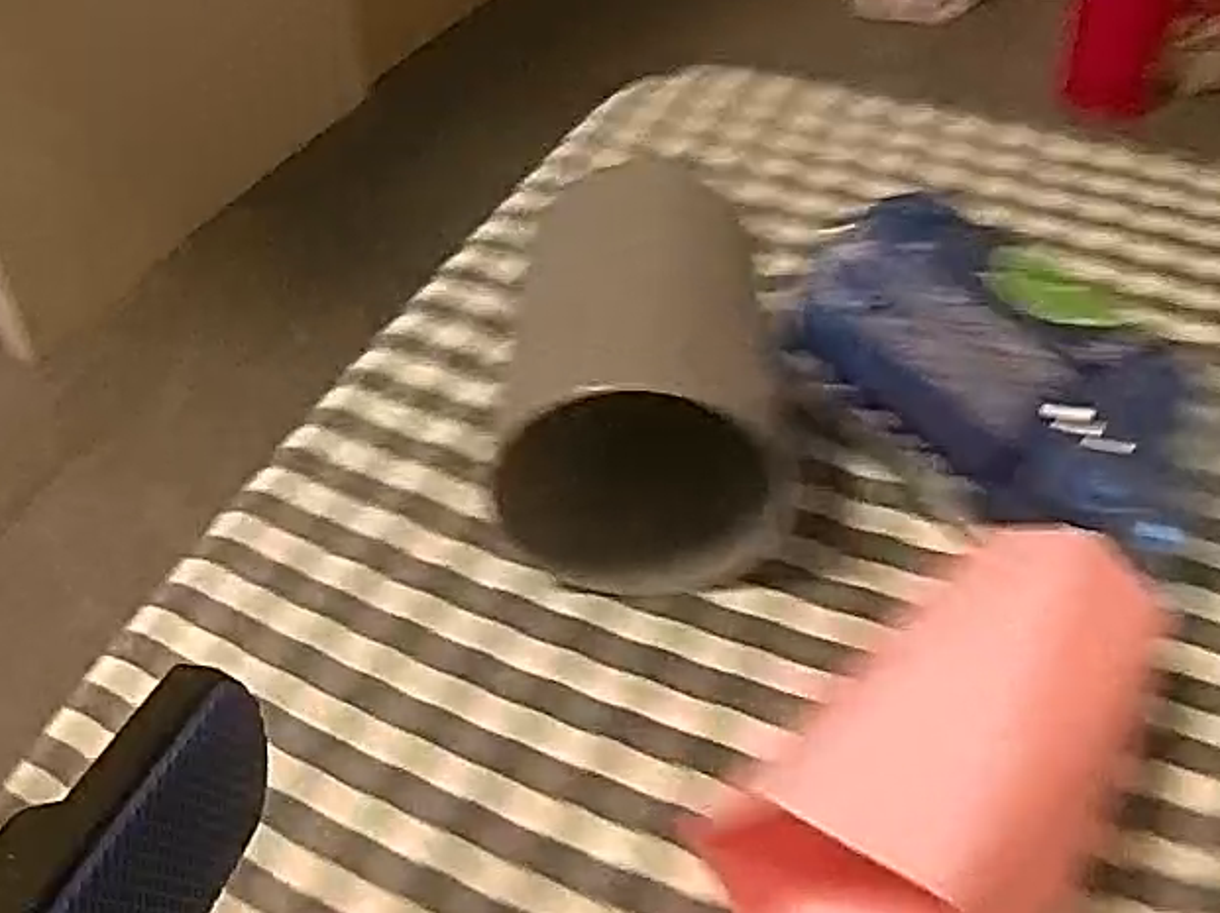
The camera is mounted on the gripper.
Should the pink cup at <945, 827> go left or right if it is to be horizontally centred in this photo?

Left

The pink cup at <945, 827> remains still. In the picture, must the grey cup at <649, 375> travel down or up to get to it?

Down

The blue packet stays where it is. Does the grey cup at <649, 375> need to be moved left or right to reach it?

Right

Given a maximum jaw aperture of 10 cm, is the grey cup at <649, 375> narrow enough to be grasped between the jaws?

Yes

